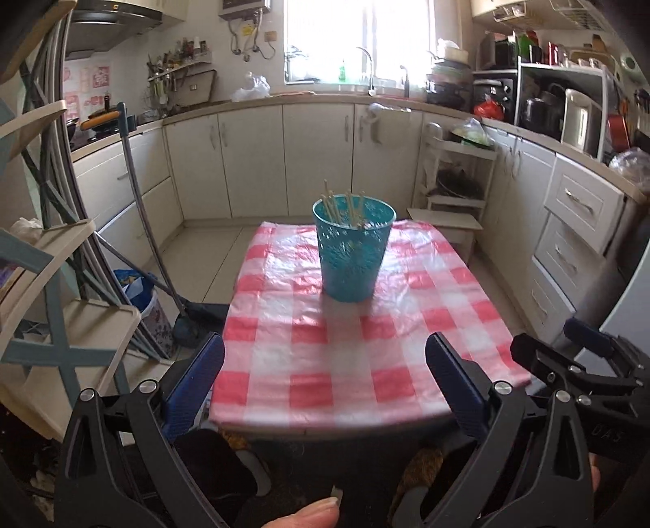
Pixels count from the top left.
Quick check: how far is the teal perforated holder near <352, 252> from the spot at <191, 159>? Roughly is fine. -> 1370mm
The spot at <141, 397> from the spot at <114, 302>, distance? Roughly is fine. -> 390mm
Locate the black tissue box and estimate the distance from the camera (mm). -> no black tissue box in view
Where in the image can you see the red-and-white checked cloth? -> <349, 358>
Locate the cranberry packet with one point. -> can't see any cranberry packet
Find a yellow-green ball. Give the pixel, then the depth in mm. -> no yellow-green ball in this image
